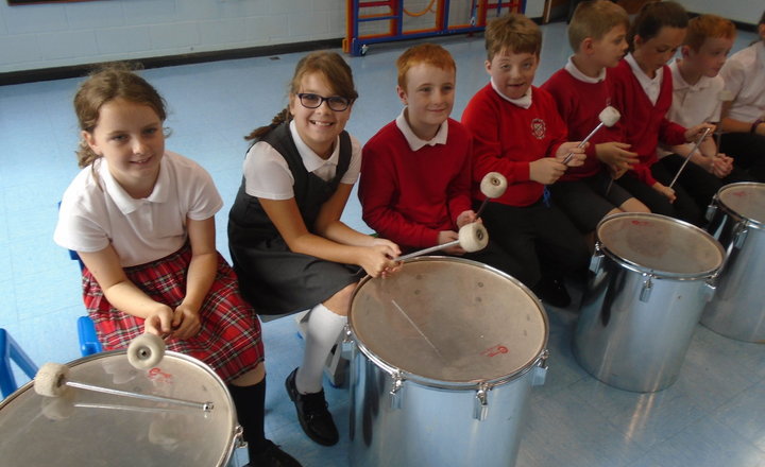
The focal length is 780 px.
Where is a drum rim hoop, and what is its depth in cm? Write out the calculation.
Location: (454, 383)
Edge pixels: (347, 332), (547, 339)
Apparent span = √((547 - 347)² + (339 - 332)²) = 200 px
Actual span ≈ 42.0 cm
Depth = focal length × actual span / apparent span = 780 × 42.0 / 200 = 163.8 cm
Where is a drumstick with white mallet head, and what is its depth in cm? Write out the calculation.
Location: (138, 360)
Edge pixels: (34, 379), (210, 402)
Apparent span = √((210 - 34)² + (402 - 379)²) = 177 px
Actual span ≈ 33.4 cm
Depth = focal length × actual span / apparent span = 780 × 33.4 / 177 = 147.2 cm
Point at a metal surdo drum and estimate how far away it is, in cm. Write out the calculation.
Location: (644, 299)
Edge pixels: (616, 386), (669, 219)
Apparent span = √((669 - 616)² + (386 - 219)²) = 175 px
Actual span ≈ 51.2 cm
Depth = focal length × actual span / apparent span = 780 × 51.2 / 175 = 228.2 cm
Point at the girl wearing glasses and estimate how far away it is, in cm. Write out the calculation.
Location: (305, 224)
Edge pixels: (308, 55), (308, 434)
Apparent span = 434 - 55 = 379 px
Actual span ≈ 98.4 cm
Depth = focal length × actual span / apparent span = 780 × 98.4 / 379 = 202.5 cm
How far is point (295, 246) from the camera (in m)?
2.040
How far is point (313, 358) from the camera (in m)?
2.070
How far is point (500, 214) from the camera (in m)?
2.543
